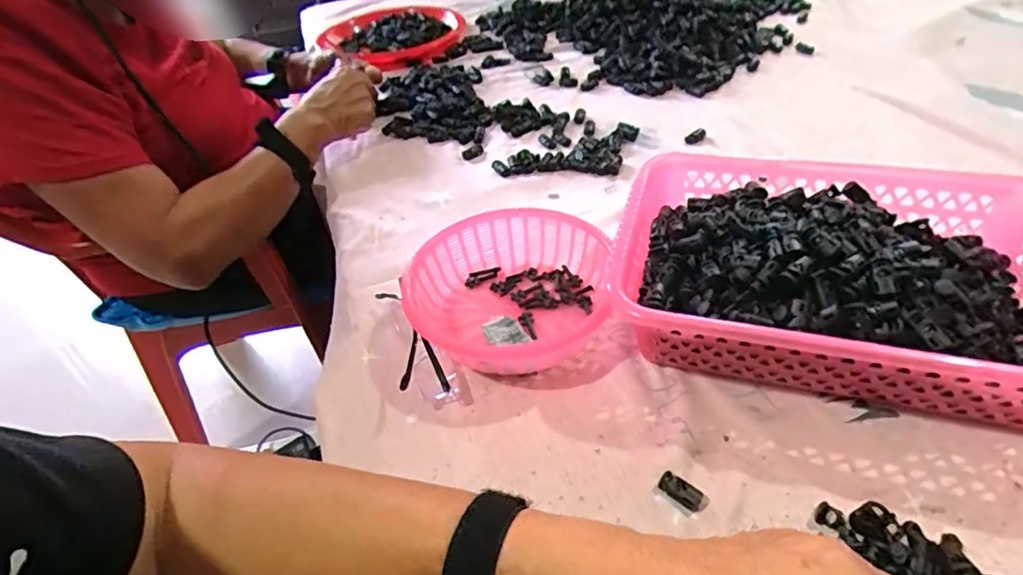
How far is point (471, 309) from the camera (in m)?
0.43
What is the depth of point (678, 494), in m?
0.33
